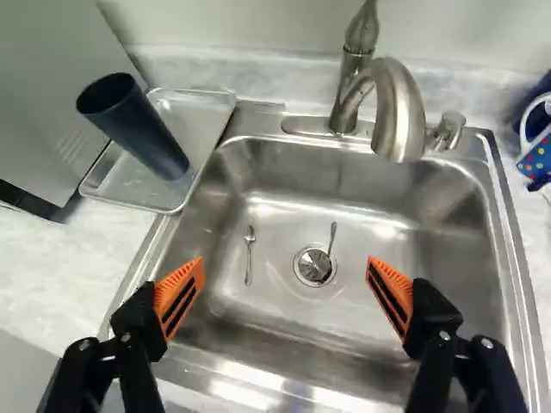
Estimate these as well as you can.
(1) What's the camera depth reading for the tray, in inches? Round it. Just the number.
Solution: 20
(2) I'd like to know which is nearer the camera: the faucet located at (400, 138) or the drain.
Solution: faucet
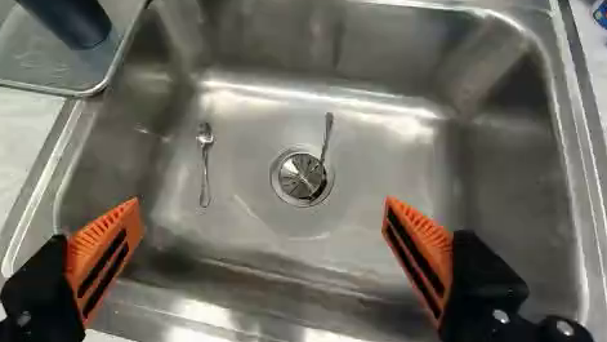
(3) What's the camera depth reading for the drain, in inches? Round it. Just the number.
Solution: 22
